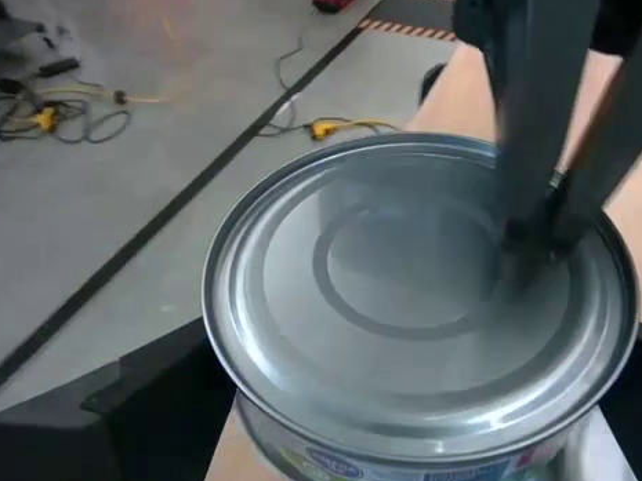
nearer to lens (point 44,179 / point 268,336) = Point 268,336
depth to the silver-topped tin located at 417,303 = 8.4 cm
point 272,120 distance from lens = 205.5 cm
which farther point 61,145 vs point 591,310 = Point 61,145
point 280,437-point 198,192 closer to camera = Point 280,437
